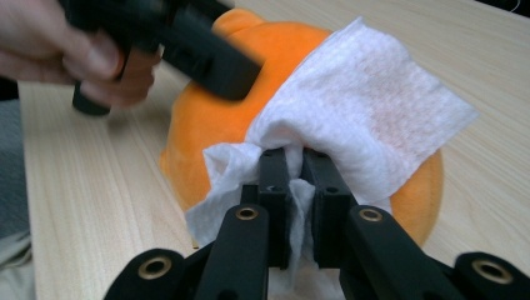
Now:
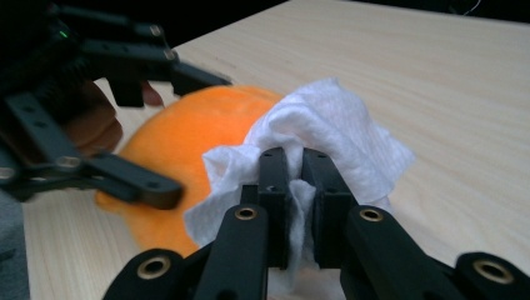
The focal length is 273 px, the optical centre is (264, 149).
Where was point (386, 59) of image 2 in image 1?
[438, 49]
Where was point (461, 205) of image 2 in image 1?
[515, 224]
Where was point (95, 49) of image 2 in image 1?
moved
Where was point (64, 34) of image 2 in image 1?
moved
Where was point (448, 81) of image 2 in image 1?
[505, 85]
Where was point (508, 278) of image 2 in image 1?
on the gripper
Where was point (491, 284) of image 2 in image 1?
on the gripper
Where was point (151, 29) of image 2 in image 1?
moved
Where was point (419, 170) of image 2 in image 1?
[469, 178]
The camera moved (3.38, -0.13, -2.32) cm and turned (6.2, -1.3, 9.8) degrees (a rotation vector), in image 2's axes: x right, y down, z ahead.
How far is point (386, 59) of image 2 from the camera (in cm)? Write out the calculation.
In image 1: (438, 49)
Lens distortion: small
Corrected for the turn = (438, 49) rotated by (-6.2, 1.3, -9.8) degrees = (423, 53)
Shift in x = 423 − 386 = 37 px
Pixels from centre = 423 − 264 = 159 px
Depth = (focal length × move right − pixels from centre × move ahead) / shift = (273 × 3.38 − 159 × (-2.32)) / 37 = (922.74 − (-368.88)) / 37 = 1291.62 / 37 = 34.9 cm
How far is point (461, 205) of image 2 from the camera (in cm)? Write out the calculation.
In image 1: (515, 224)
Lens distortion: small
Corrected for the turn = (515, 224) rotated by (-6.2, 1.3, -9.8) degrees = (546, 211)
Shift in x = 546 − 461 = 85 px
Pixels from centre = 546 − 264 = 282 px
Depth = (focal length × move right − pixels from centre × move ahead) / shift = (273 × 3.38 − 282 × (-2.32)) / 85 = (922.74 − (-654.24)) / 85 = 1576.98 / 85 = 18.6 cm
